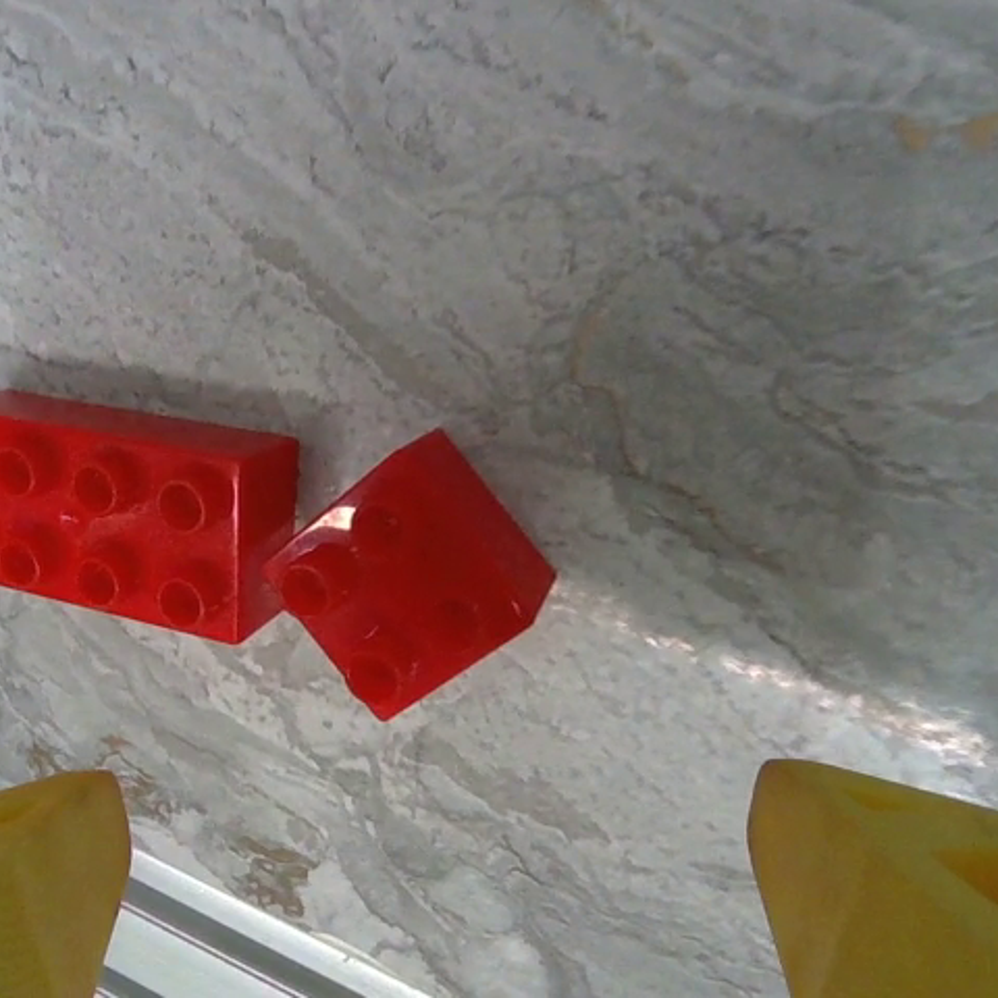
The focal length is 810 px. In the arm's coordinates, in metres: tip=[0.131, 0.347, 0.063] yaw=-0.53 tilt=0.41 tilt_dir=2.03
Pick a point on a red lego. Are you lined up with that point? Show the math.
Red lego: pixel (148, 518)
Where the gripper would land: (534, 652)
Error right in the picture ≈ -0.059 m
Error up in the picture ≈ 0.025 m
Picture right, in the arm's axes = (cos(yaw), sin(yaw)) = (cos(-0.53), sin(-0.53)) = (0.863, -0.506)
Picture up, in the arm's axes = (-sin(yaw), cos(yaw)) = (0.506, 0.863)
Move = error right × picture right + error up × picture up = -0.059 × (0.863, -0.506) + 0.025 × (0.506, 0.863) = (-0.038, 0.051) m
New position = tip + move = (0.131, 0.347) + (-0.038, 0.051) = (0.093, 0.398) m
Length of the move = √((-0.038)² + 0.051²) = 0.064 m
Lined up (within 0.02 m)? 0.064 ≥ 0.02, so no
